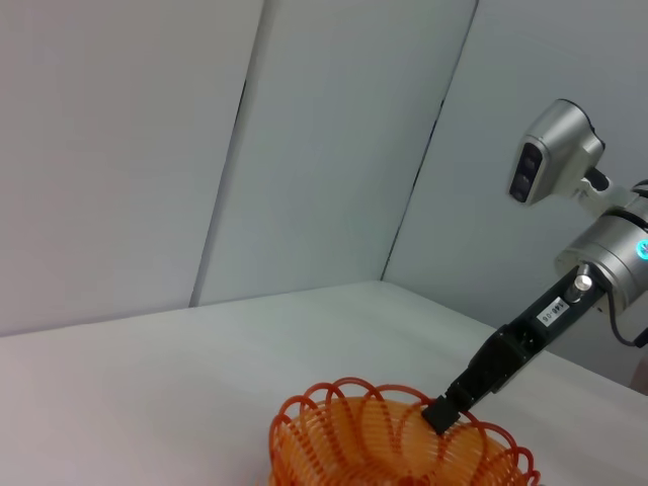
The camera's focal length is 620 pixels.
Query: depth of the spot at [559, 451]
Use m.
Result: The camera is 0.52 m from the spot at [559, 451].
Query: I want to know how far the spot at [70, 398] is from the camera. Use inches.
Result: Approximately 15 in.
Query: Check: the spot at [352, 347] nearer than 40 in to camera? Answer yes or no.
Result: yes
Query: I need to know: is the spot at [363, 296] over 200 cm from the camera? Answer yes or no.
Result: no
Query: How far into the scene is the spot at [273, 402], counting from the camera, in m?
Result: The camera is 0.46 m from the spot at [273, 402].
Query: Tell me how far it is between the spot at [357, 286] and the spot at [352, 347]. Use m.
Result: The distance is about 0.24 m.
